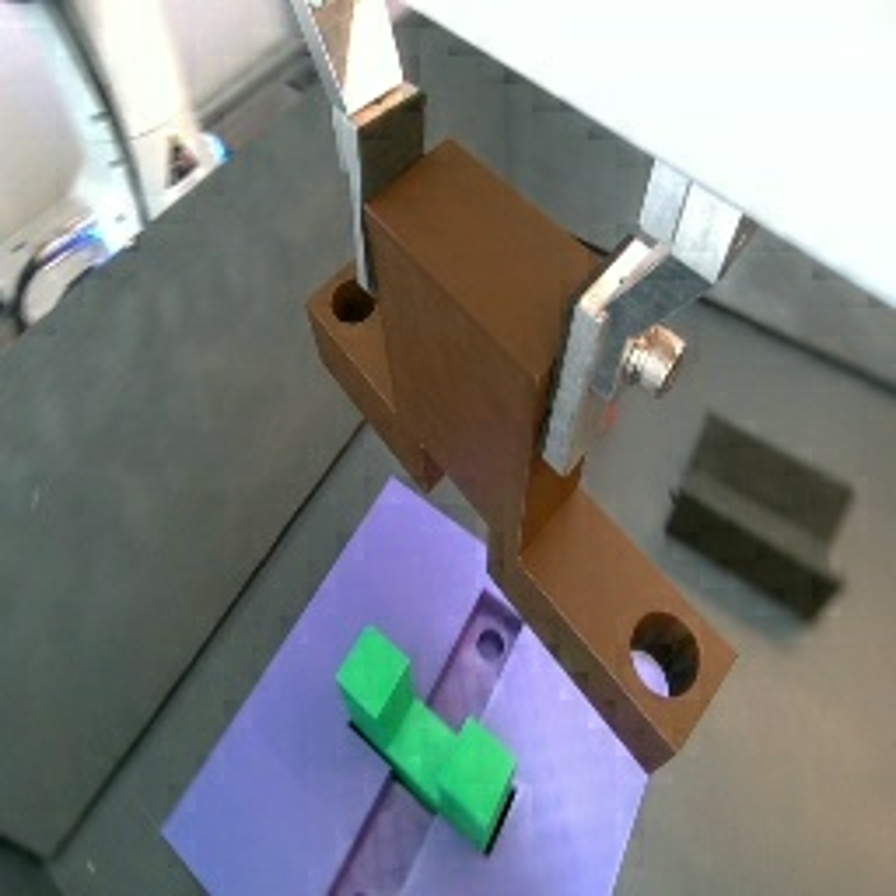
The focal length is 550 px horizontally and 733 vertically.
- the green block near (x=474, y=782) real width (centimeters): 3.3
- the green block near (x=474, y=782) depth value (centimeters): 27.9
